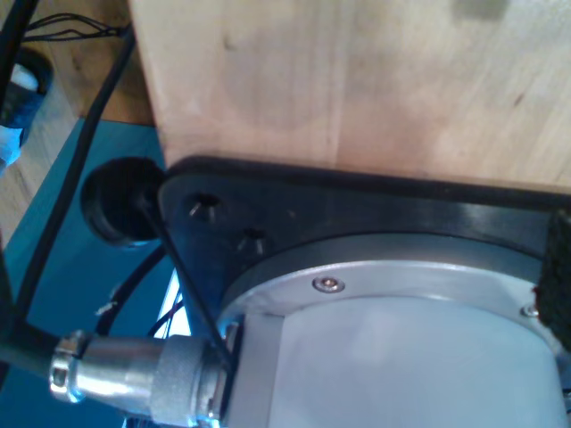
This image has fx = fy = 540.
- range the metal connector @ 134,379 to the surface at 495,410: 8.8 centimeters
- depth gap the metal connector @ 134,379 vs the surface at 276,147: 2.3 centimeters
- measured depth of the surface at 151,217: 13.5 centimeters
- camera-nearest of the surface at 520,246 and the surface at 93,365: The surface at 520,246
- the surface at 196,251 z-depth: 14.5 centimeters
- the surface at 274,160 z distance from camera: 12.2 centimeters
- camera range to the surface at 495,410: 12.0 centimeters
